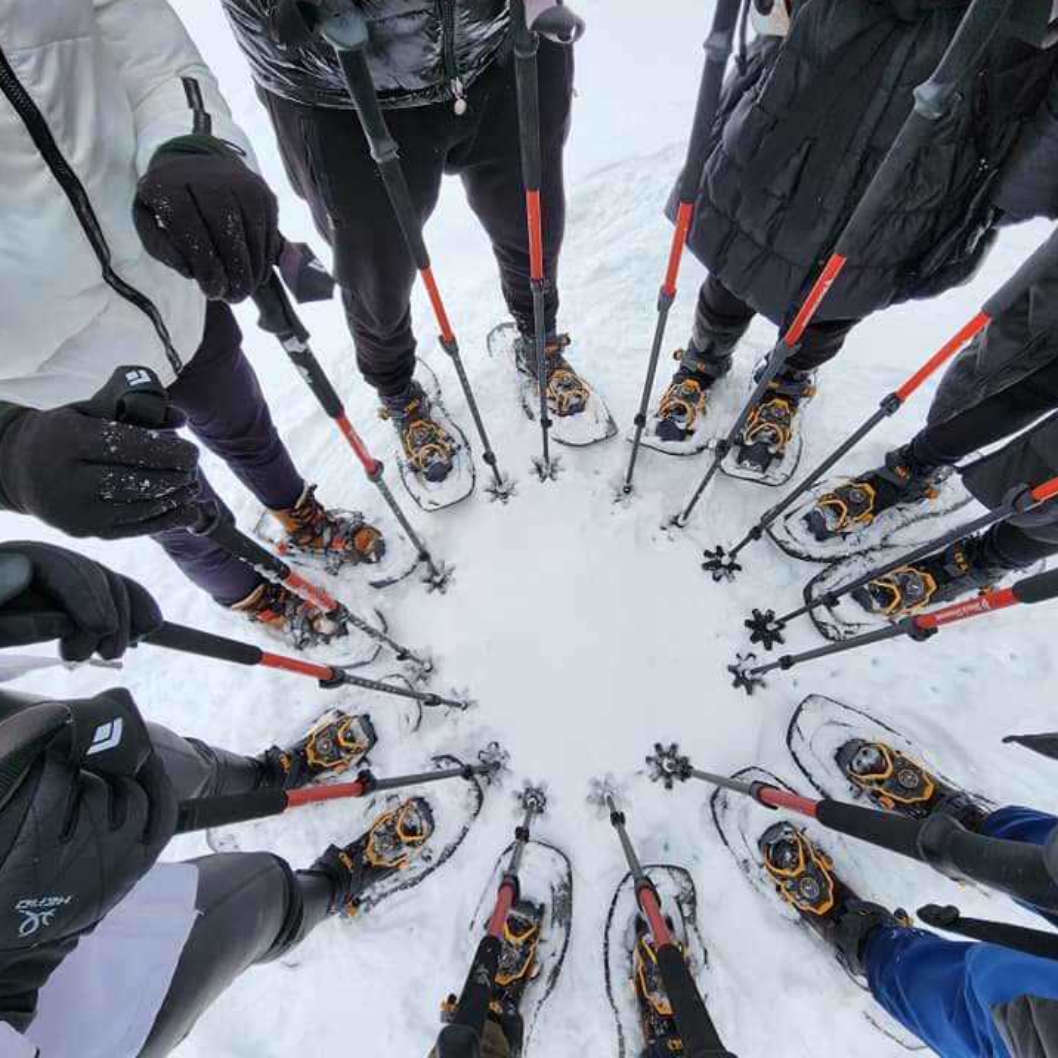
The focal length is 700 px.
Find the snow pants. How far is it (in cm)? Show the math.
Position in the image: (423, 164)
Opposite edges: (334, 274), (571, 87)
Size in the image = sqrt((571 - 334)^2 + (274 - 87)^2) = 302 px
Actual size: about 40.7 cm
Distance = focal length * actual size / size in the image = 700 * 40.7 / 302 = 94.3 cm
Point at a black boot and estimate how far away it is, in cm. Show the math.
Position in the image: (933, 579)
Opposite edges: (856, 602), (1012, 568)
Size in the image = sqrt((1012 - 856)^2 + (602 - 568)^2) = 160 px
Actual size: about 26.1 cm
Distance = focal length * actual size / size in the image = 700 * 26.1 / 160 = 114.2 cm
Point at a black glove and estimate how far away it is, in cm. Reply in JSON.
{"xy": [36, 851], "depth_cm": 47.4}
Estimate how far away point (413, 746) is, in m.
1.17
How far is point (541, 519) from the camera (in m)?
1.31
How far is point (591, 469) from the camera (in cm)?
134.8
